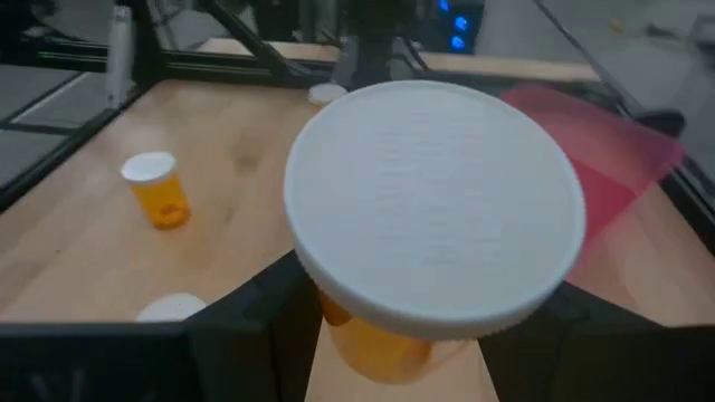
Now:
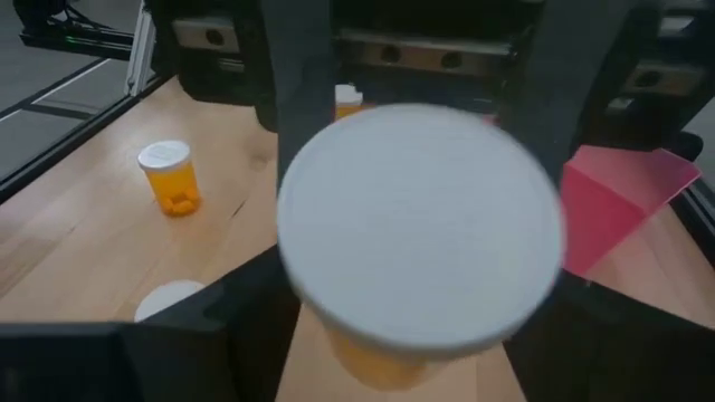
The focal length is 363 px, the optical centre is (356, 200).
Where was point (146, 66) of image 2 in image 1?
[126, 77]
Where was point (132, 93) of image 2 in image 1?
[112, 105]
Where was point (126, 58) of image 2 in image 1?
[104, 70]
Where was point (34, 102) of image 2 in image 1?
[12, 121]
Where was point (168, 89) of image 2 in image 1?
[150, 99]
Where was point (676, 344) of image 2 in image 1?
on the gripper
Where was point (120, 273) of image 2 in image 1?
[112, 291]
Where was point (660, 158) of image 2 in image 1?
[642, 135]
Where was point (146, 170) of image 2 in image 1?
[131, 184]
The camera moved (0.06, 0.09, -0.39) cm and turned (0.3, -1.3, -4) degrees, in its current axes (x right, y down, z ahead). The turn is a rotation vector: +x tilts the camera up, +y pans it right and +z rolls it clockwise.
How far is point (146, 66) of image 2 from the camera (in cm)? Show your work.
Same point in image 1: (126, 77)
Lens distortion: small
Without the rotation = (126, 77) rotated by (-0.3, 1.3, 4) degrees = (147, 66)
Disparity in x = 147 − 146 = 1 px, too small to triangulate
Depth by eye ≈ 54.6 cm
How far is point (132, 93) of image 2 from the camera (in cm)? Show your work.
Same point in image 1: (112, 105)
Lens distortion: small
Without the rotation = (112, 105) rotated by (-0.3, 1.3, 4) degrees = (131, 92)
Disparity in x = 131 − 132 = -1 px, too small to triangulate
Depth by eye ≈ 52.8 cm
